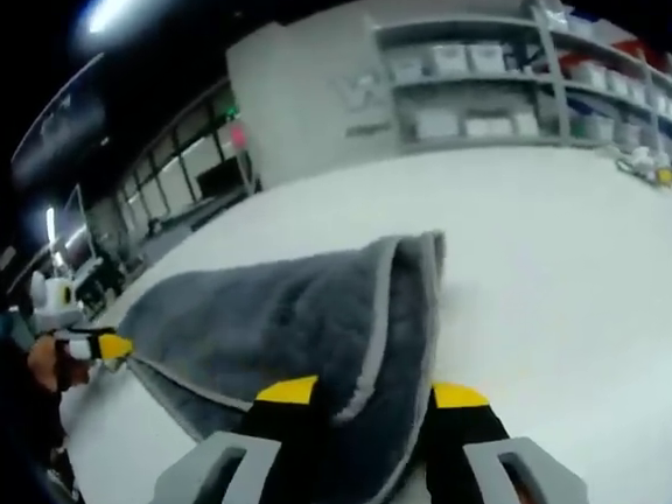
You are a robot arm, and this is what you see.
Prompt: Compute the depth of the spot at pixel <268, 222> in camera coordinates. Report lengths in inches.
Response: 21.6 in

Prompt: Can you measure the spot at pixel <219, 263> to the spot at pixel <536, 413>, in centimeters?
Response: 44.8 cm

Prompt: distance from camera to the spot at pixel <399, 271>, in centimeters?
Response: 13.4 cm

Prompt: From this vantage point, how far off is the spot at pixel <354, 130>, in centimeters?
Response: 244.5 cm

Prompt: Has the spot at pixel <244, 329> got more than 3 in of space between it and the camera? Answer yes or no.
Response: Yes

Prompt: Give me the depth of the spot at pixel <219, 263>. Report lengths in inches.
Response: 15.7 in

